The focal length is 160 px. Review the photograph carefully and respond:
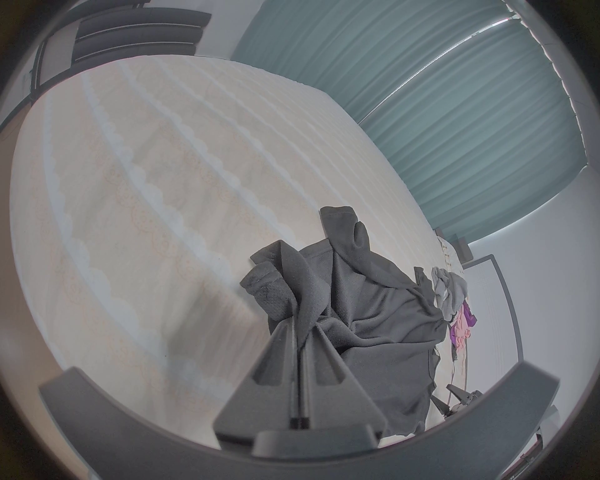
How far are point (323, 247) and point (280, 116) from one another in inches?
11.70

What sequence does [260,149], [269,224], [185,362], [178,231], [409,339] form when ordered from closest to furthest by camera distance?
[185,362] < [178,231] < [269,224] < [260,149] < [409,339]

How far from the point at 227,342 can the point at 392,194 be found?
26.89 inches

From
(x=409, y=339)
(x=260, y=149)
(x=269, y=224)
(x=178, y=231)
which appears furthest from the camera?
(x=409, y=339)

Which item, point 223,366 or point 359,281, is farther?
point 359,281

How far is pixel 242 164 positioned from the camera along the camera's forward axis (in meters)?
0.18

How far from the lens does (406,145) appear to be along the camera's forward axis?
3.691 ft

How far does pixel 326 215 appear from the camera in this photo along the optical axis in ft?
0.74

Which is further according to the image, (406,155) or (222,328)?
(406,155)

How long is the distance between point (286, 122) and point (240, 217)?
0.880 ft

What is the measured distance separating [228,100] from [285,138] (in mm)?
126

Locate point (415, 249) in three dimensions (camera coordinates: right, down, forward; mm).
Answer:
(399, 33, 484)

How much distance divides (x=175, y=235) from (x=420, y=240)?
0.78 m

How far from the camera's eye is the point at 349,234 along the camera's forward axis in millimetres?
213

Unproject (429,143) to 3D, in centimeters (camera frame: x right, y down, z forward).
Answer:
(111.1, -82.0, 101.4)

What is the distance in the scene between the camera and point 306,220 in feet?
0.68

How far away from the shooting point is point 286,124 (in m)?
0.29

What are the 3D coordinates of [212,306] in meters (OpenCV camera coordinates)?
(-0.065, 0.050, 0.107)

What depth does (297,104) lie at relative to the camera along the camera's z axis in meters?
0.39

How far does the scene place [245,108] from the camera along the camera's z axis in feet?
0.76

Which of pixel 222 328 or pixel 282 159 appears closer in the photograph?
pixel 222 328

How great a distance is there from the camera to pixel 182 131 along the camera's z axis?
14.2 centimetres

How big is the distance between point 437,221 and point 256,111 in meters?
1.91
